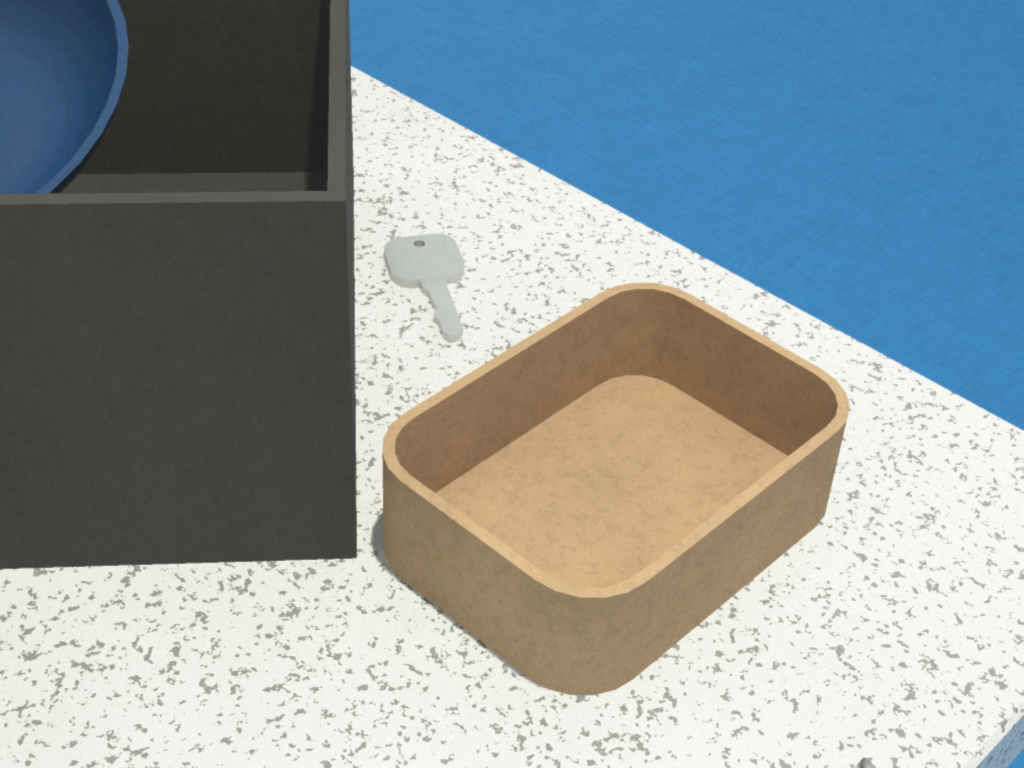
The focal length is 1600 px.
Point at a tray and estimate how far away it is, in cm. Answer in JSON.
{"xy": [609, 482], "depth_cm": 47.4}
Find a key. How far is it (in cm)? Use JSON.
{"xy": [429, 273], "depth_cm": 55.0}
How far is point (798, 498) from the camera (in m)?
0.446
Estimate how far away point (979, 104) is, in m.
2.267
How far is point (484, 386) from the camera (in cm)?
46.0
